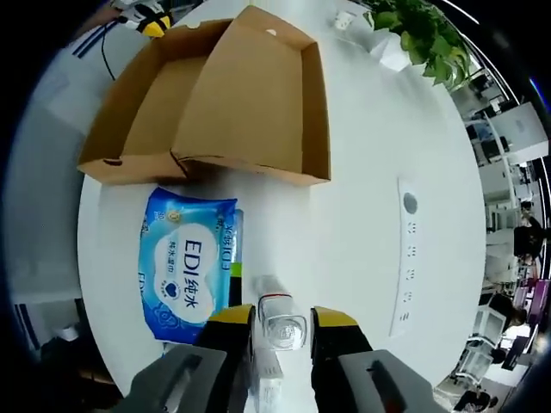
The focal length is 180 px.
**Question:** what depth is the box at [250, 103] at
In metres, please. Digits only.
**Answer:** 0.172

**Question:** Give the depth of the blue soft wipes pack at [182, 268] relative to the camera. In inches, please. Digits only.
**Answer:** 6.5

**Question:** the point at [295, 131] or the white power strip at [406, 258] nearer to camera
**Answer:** point at [295, 131]

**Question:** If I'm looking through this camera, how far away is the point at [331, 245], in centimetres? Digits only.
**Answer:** 23.4

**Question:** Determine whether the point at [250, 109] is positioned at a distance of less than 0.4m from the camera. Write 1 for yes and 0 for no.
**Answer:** 1

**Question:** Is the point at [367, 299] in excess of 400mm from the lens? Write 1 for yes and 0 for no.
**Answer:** 0

